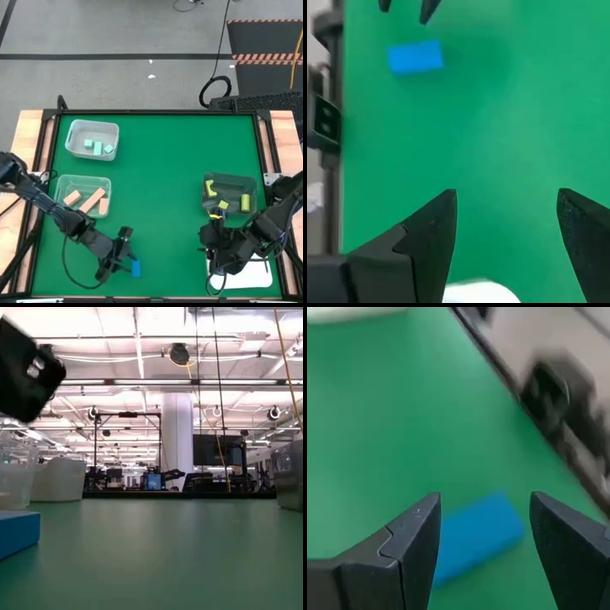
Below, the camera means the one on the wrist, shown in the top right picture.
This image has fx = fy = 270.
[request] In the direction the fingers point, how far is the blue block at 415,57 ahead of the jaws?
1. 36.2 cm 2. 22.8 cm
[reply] 2
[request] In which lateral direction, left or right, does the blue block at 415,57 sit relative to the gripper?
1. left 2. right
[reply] 1
